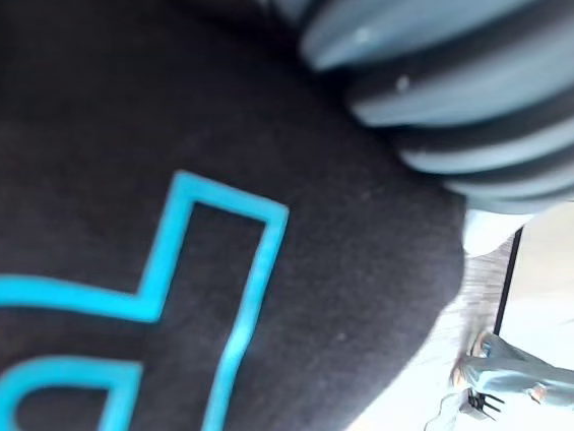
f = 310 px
Find the distance between the black cloth seen at x=123, y=180 and the camera. (Unit: cm) Reply in plain English.
About 5.1 centimeters from the camera.
I'd like the distance from the camera to point x=407, y=199. (Unit: cm) Reply in plain English.
Around 6.8 centimeters.
How far do you reckon point x=175, y=29 is from the black cloth seen at x=123, y=180 (cm)? Reply in plain English.
approx 2.7 centimeters
